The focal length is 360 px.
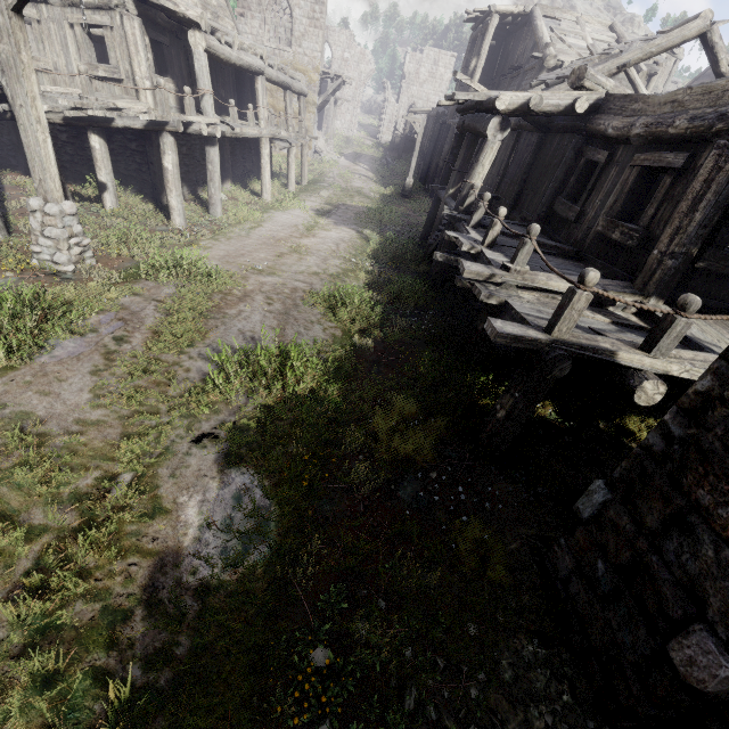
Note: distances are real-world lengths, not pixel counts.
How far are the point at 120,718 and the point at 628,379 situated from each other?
521cm

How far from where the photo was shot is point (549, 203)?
958 centimetres

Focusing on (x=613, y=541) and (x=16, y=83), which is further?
(x=16, y=83)

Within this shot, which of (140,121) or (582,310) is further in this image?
(140,121)

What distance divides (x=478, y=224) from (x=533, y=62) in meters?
17.3

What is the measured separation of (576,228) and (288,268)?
6870mm

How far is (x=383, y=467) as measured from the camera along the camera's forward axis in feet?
14.7

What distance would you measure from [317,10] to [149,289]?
29900mm

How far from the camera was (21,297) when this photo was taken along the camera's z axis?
16.0ft

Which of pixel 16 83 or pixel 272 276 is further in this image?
pixel 272 276

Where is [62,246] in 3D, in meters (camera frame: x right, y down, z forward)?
(-5.74, -2.24, 6.91)

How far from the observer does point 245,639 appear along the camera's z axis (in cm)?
266

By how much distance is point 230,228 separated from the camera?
11609mm

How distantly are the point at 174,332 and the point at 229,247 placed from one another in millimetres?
4786

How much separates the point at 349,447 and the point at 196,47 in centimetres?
1313

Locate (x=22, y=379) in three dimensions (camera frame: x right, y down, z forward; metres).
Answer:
(-4.07, 0.18, 4.34)

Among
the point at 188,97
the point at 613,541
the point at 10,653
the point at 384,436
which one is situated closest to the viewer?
the point at 10,653

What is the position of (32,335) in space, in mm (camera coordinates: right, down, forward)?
(-4402, -385, 4832)

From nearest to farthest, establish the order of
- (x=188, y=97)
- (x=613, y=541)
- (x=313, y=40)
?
1. (x=613, y=541)
2. (x=188, y=97)
3. (x=313, y=40)

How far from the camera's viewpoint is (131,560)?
2936 mm

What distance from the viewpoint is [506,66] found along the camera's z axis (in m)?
23.5

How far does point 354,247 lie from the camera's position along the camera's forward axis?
40.4 ft

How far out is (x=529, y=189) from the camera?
438 inches
